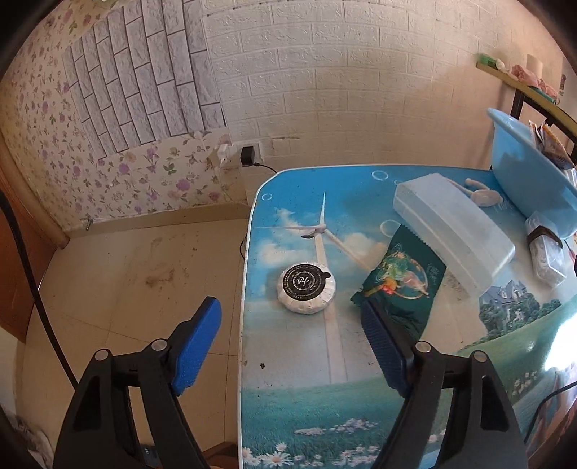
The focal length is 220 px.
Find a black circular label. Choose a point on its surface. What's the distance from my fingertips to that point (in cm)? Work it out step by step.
Where the fingertips would meet: at (289, 298), depth ≈ 13.1 cm
Black circular label: at (303, 282), depth ≈ 14.3 cm
Ahead = object depth - fingertip depth = 14.3 - 13.1 = 1.2 cm
Right of the fingertips ≈ 0.9 cm
Down from the fingertips ≈ -0.8 cm
Straight-line distance = sqrt(ahead^2 + right^2 + down^2) = sqrt(1.2^2 + 0.9^2 + (-0.8)^2) = 1.7 cm
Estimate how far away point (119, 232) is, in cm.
104.5
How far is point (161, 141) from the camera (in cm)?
66.4
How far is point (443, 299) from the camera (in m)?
0.127
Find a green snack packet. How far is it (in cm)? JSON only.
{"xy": [405, 282], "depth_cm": 12.7}
